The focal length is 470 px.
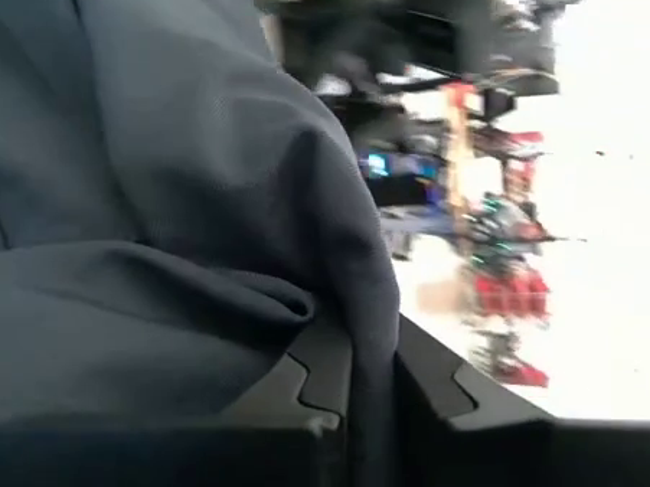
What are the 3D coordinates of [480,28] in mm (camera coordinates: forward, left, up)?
(273, -91, 126)

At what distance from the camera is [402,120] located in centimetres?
31.5

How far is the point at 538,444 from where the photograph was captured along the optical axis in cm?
3.7

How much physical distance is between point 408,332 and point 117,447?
58 mm

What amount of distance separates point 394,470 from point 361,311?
0.03 m

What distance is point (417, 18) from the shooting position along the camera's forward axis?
268 mm

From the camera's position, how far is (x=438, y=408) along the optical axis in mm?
59

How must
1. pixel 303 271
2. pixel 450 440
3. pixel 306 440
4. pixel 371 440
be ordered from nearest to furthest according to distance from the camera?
pixel 306 440 → pixel 450 440 → pixel 371 440 → pixel 303 271

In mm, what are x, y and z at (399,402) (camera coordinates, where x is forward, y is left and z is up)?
(73, -12, -25)

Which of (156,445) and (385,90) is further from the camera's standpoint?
(385,90)

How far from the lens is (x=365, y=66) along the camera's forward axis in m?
0.29

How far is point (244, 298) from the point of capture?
0.335 ft

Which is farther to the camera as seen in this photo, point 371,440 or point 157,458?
point 371,440

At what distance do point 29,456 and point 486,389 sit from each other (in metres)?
0.05

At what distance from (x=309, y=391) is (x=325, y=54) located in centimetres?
24.7

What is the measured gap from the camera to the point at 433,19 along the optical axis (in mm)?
272

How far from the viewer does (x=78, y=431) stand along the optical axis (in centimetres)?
3.3
